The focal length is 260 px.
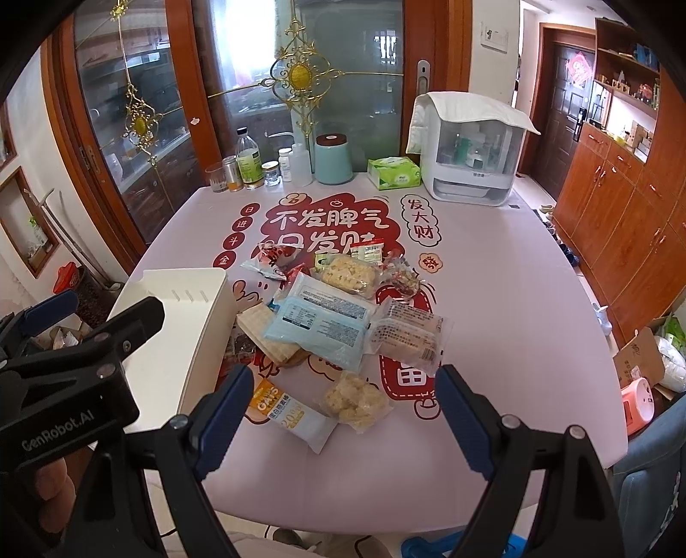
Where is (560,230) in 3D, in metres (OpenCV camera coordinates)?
(1.847, -0.554, 1.627)

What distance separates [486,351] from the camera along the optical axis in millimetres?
376

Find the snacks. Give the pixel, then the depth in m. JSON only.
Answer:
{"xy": [343, 309], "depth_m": 0.401}

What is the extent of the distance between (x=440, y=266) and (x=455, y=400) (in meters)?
0.448

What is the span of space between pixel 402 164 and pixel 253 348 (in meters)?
0.606

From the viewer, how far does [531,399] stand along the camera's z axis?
0.315 m

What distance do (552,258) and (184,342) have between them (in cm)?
84.3

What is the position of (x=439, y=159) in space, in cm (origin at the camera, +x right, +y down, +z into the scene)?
(23.5, -33.4, 55.3)

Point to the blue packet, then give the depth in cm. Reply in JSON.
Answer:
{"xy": [317, 326], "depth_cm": 37.4}

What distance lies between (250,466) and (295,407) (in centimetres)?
11.1

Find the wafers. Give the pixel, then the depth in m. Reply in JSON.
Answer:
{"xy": [259, 329], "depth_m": 0.388}

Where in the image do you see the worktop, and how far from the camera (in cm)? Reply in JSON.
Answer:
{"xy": [493, 301], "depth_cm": 43.9}

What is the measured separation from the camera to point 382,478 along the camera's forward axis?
0.274 meters

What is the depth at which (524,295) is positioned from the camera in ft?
1.452

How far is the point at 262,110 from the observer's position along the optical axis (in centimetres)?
63.1

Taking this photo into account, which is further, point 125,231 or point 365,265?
point 125,231

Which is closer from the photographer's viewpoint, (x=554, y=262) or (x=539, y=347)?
(x=539, y=347)

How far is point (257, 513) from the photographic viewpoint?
241mm

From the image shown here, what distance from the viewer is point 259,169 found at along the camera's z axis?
27.90 inches

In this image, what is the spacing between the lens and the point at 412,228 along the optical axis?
0.575 m

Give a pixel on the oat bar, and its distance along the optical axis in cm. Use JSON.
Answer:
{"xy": [292, 416], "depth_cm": 31.5}

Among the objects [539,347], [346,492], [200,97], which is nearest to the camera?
[346,492]
